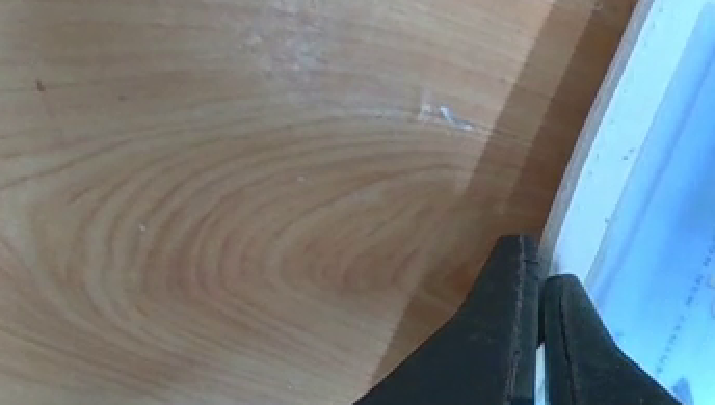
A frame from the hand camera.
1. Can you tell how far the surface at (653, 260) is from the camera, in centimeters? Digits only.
16.3
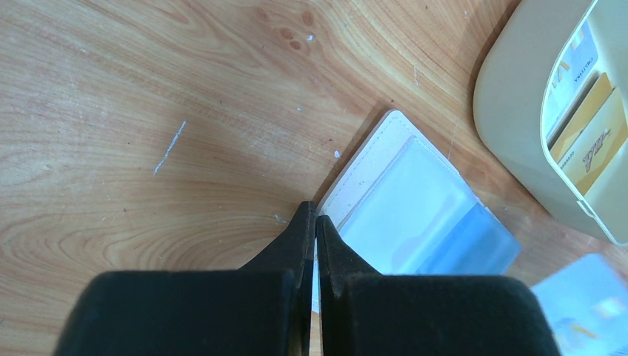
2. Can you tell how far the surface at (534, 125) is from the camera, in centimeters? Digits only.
13.9
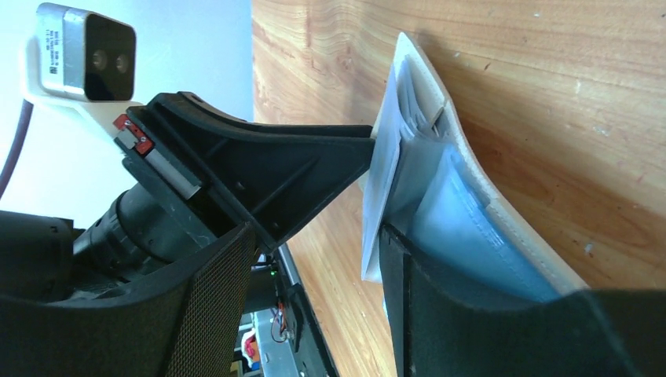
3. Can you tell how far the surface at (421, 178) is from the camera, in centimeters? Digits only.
12.0
